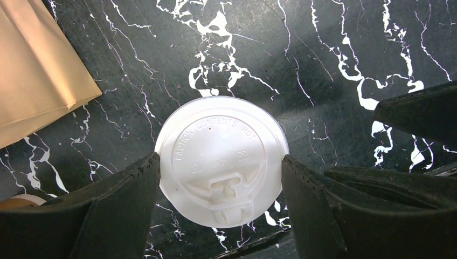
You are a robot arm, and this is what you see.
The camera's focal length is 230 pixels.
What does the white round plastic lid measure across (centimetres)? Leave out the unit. 8.1
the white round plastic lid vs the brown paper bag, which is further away brown paper bag
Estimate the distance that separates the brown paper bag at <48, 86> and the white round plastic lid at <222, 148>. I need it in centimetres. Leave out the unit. 13.6
